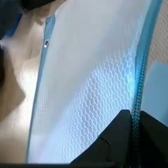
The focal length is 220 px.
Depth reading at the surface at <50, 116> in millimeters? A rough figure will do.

283 millimetres

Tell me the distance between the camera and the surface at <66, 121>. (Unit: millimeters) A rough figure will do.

255 millimetres

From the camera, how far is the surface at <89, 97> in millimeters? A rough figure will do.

240 millimetres

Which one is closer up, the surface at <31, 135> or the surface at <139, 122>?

the surface at <139, 122>

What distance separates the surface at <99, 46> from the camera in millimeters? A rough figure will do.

259 millimetres

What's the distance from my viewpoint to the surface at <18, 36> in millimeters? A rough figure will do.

451 millimetres

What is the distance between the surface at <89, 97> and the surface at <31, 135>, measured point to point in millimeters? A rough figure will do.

111 millimetres

